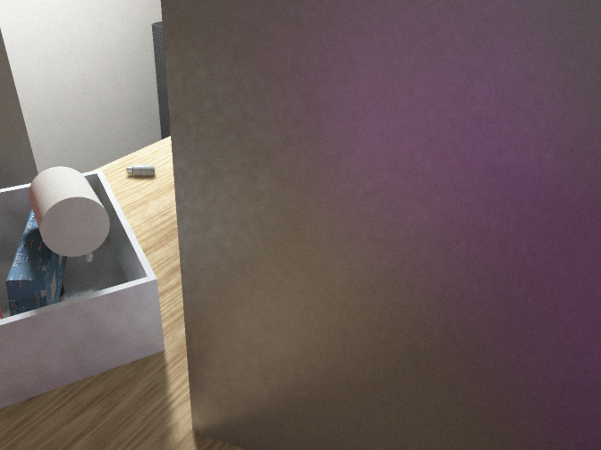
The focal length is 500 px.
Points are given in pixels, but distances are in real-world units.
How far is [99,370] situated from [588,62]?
0.560 m

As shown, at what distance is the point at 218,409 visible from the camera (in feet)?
1.625

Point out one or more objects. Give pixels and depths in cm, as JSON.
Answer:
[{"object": "plug", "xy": [141, 170], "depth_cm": 92.7}, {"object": "mug", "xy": [68, 212], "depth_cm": 54.1}]

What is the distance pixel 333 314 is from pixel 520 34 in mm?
225

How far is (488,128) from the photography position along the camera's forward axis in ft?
0.910

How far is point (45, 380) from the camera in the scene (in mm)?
544

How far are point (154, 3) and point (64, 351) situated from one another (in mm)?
1680

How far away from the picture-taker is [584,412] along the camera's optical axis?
381mm

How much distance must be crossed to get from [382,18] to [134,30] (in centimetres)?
182.8

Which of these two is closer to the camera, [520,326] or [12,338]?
[520,326]

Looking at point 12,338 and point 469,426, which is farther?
point 12,338

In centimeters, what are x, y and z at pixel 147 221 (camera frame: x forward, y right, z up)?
(82.6, -25.7, 0.5)

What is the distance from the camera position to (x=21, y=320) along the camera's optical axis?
19.11 inches

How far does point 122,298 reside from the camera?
1.763 ft

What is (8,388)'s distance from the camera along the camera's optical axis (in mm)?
524

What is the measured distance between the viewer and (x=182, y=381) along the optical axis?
584 mm

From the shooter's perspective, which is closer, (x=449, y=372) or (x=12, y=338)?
(x=449, y=372)

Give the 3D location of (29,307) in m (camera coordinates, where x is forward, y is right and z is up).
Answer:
(0.538, -0.300, -0.091)
